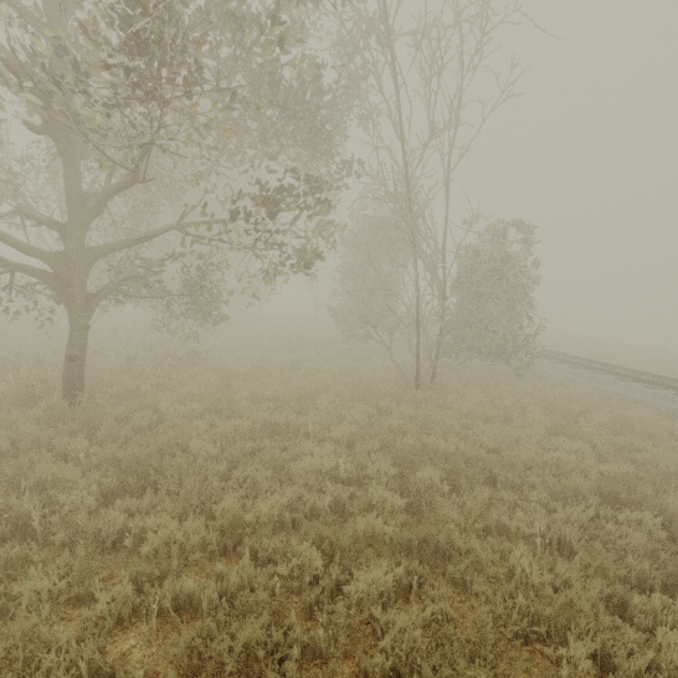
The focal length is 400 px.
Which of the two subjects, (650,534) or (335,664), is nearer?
(335,664)

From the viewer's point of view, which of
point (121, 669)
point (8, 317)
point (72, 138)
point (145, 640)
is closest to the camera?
point (121, 669)

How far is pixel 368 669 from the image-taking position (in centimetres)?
326

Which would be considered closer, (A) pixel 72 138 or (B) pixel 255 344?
(A) pixel 72 138

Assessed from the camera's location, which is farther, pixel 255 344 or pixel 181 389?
pixel 255 344

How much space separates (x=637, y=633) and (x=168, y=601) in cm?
446

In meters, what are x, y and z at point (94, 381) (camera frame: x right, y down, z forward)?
(-6.15, 1.11, 9.93)

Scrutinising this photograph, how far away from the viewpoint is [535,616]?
3873 mm

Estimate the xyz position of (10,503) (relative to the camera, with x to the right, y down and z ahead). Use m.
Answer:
(-3.89, 1.96, 4.59)

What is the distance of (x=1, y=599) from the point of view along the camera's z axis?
3.58 metres

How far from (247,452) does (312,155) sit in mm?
7312

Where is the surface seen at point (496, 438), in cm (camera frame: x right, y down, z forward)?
(322, 208, 810)

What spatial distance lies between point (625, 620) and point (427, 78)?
10157 millimetres

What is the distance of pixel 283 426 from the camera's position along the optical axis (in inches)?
311

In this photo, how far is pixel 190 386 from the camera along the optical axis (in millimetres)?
9674

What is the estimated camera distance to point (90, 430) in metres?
7.36

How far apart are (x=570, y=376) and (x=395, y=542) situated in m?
13.3

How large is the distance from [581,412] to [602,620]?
8.71m

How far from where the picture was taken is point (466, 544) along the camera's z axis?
16.0 ft

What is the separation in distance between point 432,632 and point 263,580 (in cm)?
175

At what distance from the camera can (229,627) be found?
3670 millimetres

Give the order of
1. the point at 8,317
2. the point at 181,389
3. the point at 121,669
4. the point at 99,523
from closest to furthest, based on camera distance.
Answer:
the point at 121,669, the point at 99,523, the point at 181,389, the point at 8,317

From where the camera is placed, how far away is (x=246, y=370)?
12486 mm
